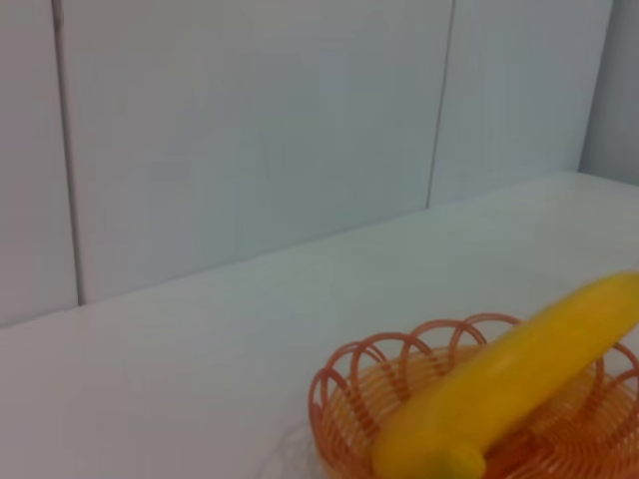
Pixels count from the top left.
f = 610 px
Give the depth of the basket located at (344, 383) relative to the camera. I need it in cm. 28.6
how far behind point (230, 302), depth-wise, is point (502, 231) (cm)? 18.0
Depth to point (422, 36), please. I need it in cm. 57.0
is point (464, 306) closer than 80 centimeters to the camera yes
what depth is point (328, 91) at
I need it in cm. 50.9
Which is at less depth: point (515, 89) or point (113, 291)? point (113, 291)
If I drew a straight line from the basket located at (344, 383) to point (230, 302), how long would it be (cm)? 16.8
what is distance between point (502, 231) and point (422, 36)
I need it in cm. 20.6
